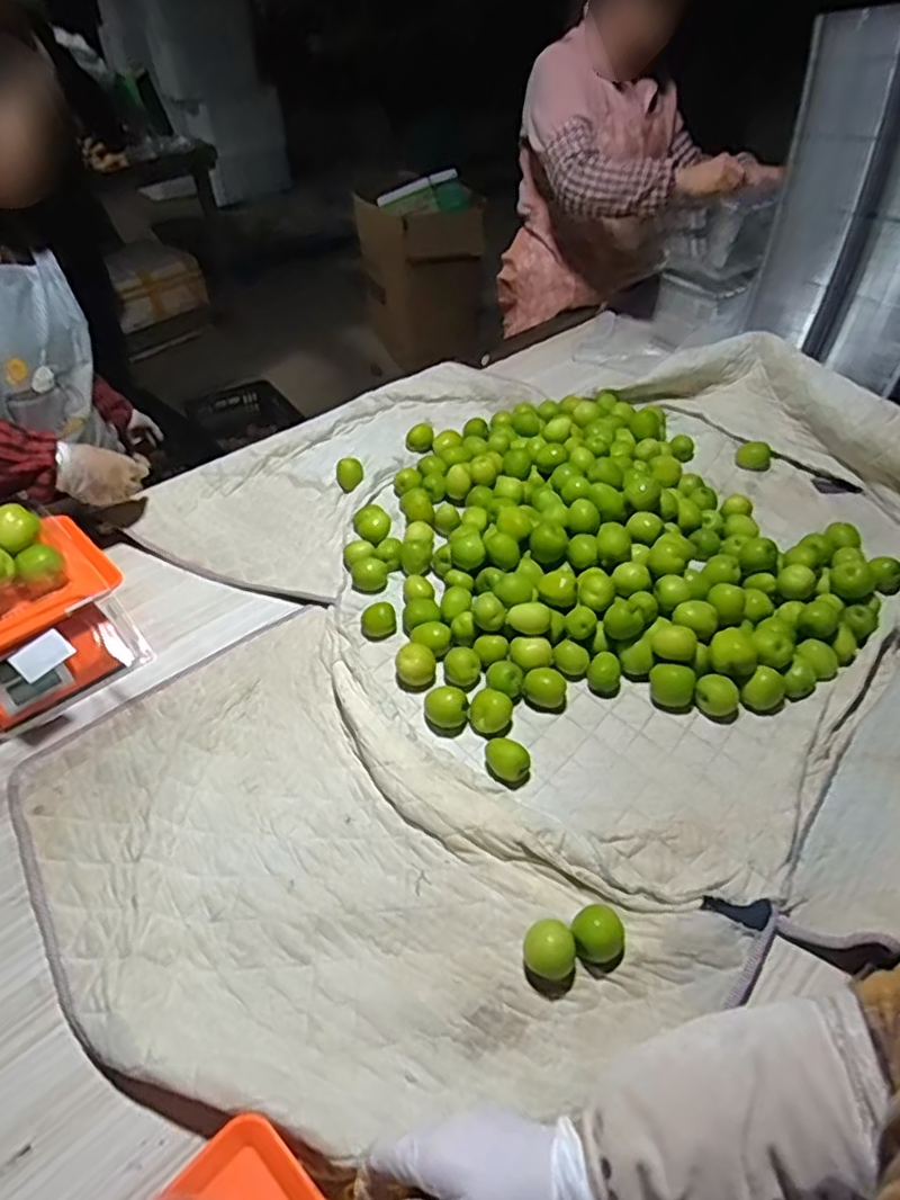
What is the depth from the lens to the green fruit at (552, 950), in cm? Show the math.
Edge pixels: (549, 918), (549, 982)
Actual size parallel to the image plane ≈ 6.2 cm
Apparent size = 982 − 918 = 64 px
Focal length ≈ 700 px
Depth = focal length × actual size / apparent size = 700 × 6.2 / 64 = 67.8 cm
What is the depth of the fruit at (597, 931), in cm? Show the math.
Edge pixels: (597, 903), (597, 966)
Actual size parallel to the image plane ≈ 6.2 cm
Apparent size = 966 − 903 = 63 px
Depth = focal length × actual size / apparent size = 700 × 6.2 / 63 = 68.9 cm
